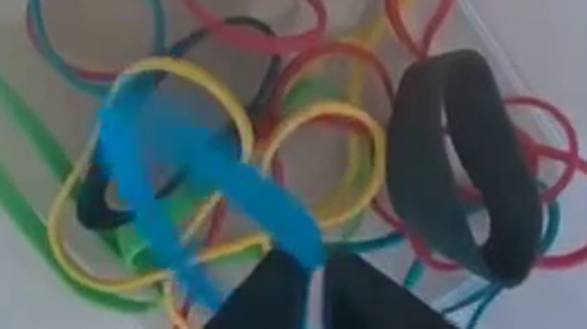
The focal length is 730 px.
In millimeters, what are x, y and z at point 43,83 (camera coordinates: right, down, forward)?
(-61, -20, 171)

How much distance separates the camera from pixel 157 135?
15.6 cm

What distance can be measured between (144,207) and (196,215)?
0.051 ft

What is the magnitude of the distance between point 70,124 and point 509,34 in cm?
11.1

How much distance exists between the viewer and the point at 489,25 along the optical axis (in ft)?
0.607

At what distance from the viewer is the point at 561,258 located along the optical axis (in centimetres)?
20.4

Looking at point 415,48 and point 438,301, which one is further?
point 438,301

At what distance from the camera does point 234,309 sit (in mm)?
82

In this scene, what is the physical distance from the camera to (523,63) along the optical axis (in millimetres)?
189

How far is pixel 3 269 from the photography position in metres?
0.184

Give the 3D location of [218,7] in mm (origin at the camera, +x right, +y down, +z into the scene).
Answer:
(-18, -37, 171)

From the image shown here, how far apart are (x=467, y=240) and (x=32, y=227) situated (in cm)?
10.5

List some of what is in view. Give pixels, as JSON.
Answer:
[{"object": "light blue band", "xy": [182, 173]}]

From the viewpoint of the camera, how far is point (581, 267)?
0.681 ft

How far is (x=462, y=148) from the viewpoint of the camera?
0.528 feet

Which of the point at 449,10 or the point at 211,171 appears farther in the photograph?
the point at 449,10

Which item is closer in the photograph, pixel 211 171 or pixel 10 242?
pixel 211 171

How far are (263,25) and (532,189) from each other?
71 millimetres
